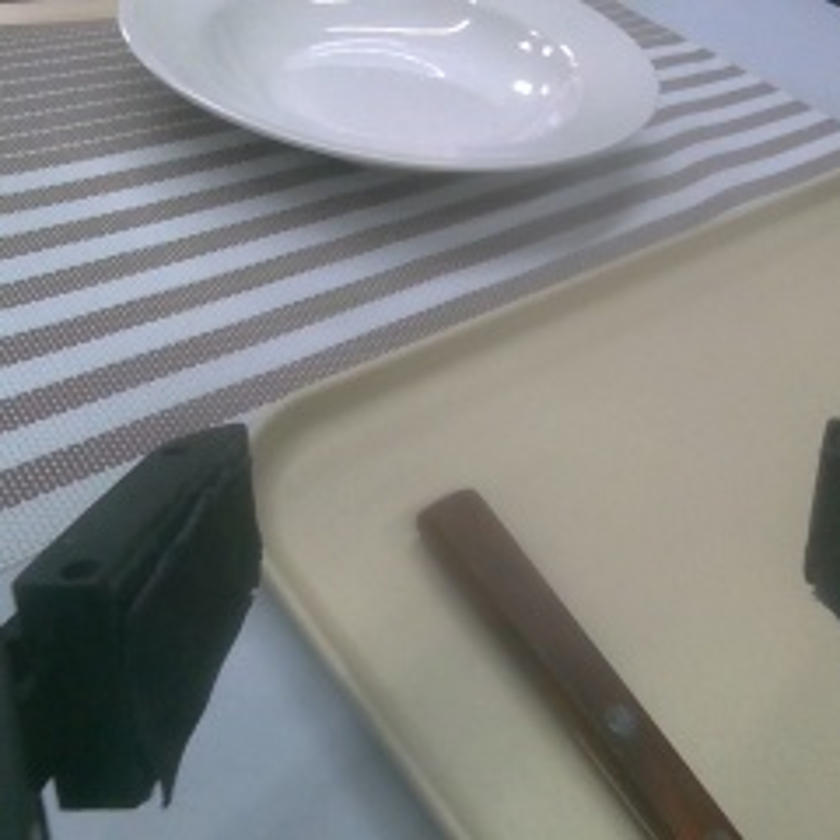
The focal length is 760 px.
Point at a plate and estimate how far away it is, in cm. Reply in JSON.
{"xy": [449, 85], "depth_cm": 34.2}
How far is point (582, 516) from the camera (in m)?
0.20
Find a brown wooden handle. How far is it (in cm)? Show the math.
Position in the image: (470, 540)
Edge pixels: (553, 695), (600, 659)
Span in pixels = √((600 − 553)² + (695 − 659)²) = 59 px
Real span ≈ 1.3 cm
Distance from the camera = focal length × real span / span in pixels = 760 × 1.3 / 59 = 16.7 cm
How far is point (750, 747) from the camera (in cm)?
16.1
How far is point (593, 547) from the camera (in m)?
0.19
